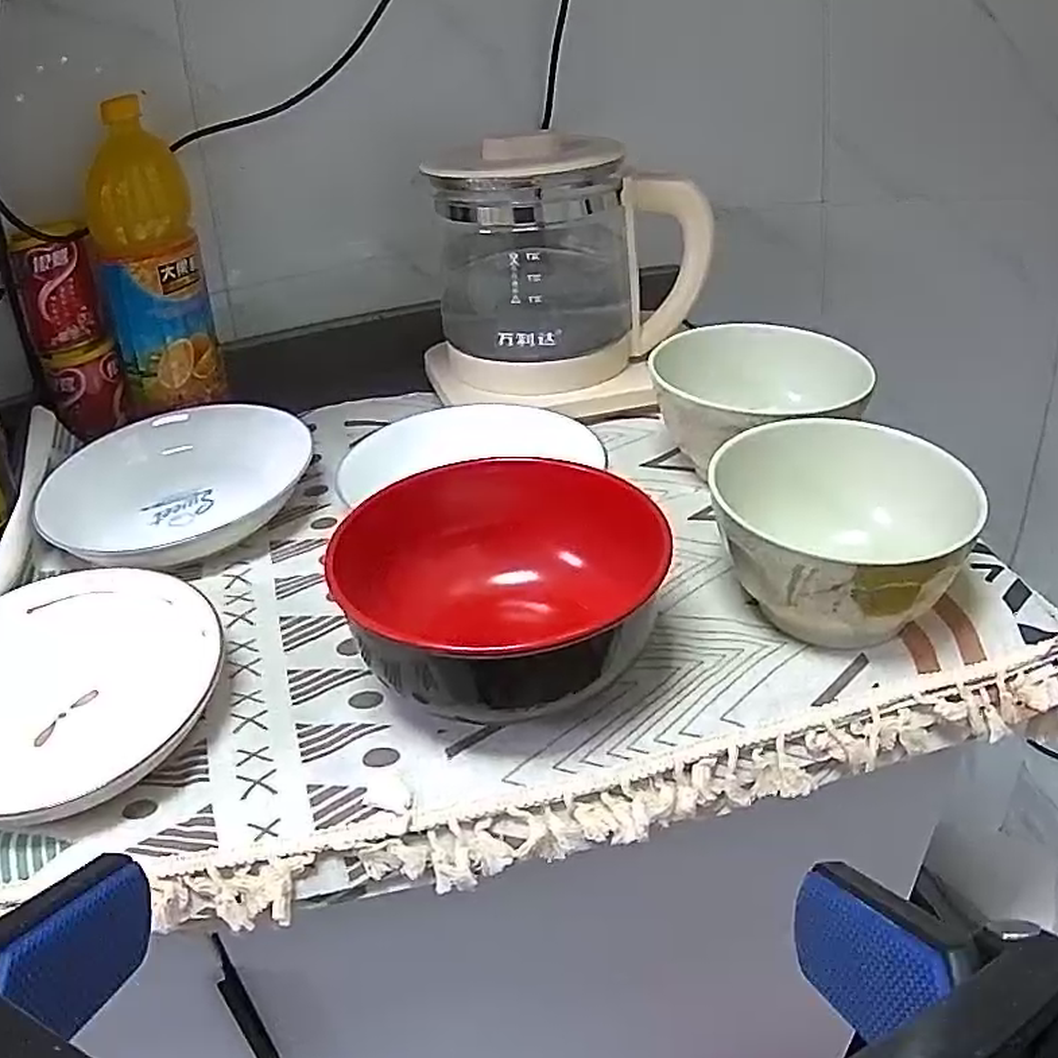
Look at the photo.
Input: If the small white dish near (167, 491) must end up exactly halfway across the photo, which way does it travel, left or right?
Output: right
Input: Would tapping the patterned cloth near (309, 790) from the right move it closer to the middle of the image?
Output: no
